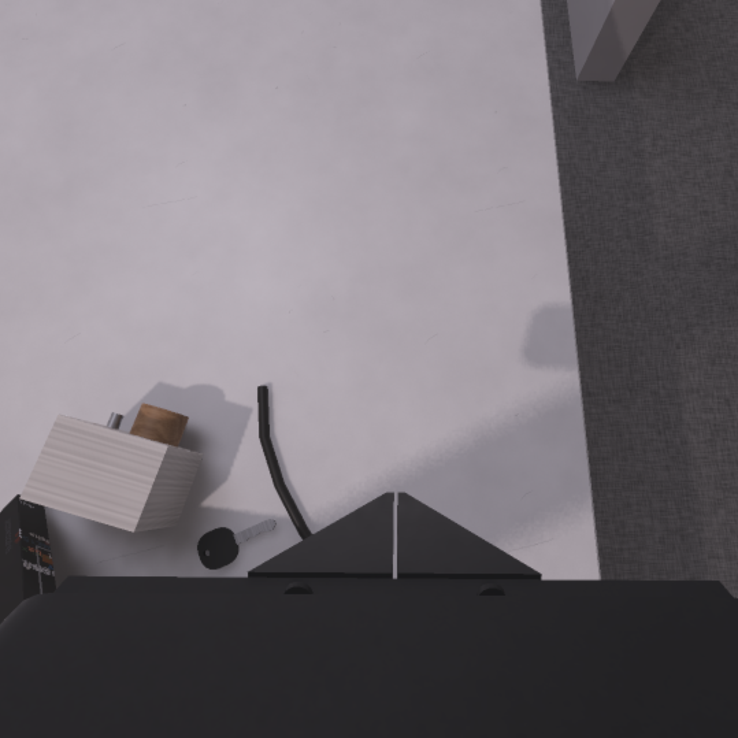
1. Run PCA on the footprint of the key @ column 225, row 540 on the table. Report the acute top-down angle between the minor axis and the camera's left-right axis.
71 degrees
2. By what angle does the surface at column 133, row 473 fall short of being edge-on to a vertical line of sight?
90 degrees
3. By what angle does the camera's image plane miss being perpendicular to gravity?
14 degrees
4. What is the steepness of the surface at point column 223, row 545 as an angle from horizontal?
0 degrees
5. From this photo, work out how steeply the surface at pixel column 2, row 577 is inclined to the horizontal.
43 degrees
